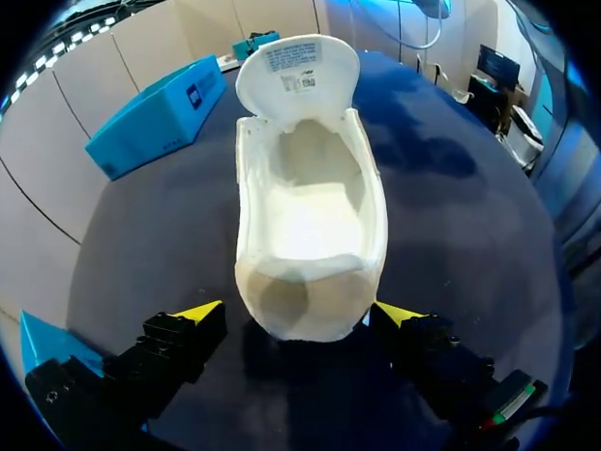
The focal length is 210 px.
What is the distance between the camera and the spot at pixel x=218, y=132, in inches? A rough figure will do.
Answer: That's 14 in.
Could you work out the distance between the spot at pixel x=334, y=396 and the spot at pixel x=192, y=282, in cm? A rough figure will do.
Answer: Somewhere around 18 cm.
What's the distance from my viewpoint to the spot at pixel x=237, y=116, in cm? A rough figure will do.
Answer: The spot at pixel x=237, y=116 sits about 38 cm away.
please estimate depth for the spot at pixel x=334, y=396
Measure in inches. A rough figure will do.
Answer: It's 5 in away.
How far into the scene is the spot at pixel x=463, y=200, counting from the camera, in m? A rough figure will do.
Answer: Estimated at 0.19 m.
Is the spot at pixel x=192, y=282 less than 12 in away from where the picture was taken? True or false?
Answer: true
